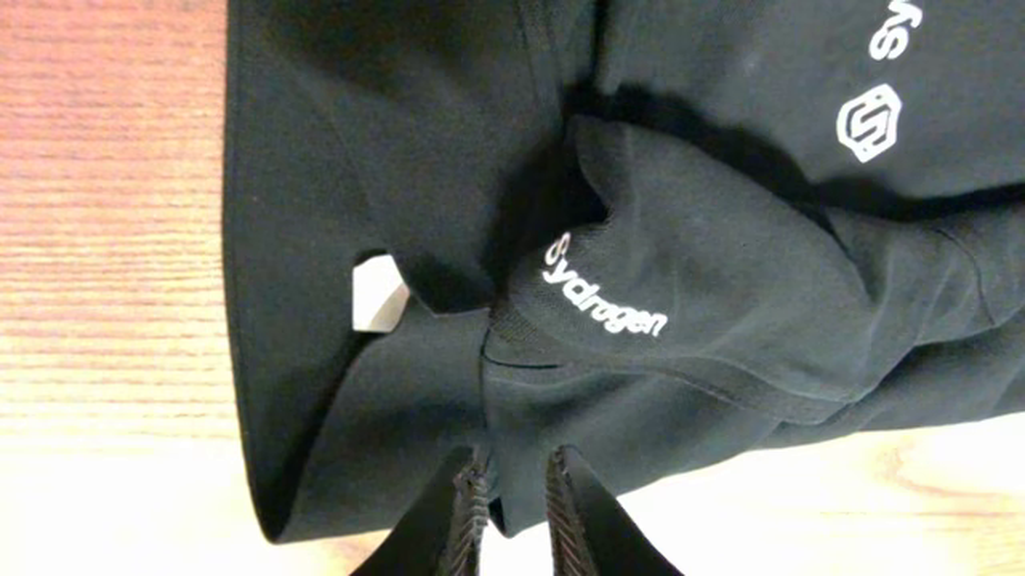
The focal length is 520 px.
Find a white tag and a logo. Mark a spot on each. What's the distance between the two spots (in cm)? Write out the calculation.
White tag: at (378, 287), depth ≈ 17.3 cm
Logo: at (867, 120), depth ≈ 17.0 cm
Offset in the image plane ≈ 17.0 cm
Depth offset = 17.3 - 17.0 = 0.3 cm
Straight-line distance = sqrt(offset in the image plane^2 + depth offset^2) = sqrt(17.0^2 + 0.3^2) = 17.0 cm
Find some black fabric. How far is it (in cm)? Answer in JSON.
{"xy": [460, 130], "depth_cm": 15.1}
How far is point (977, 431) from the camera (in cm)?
24.5
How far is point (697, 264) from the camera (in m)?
0.14
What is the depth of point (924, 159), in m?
0.18
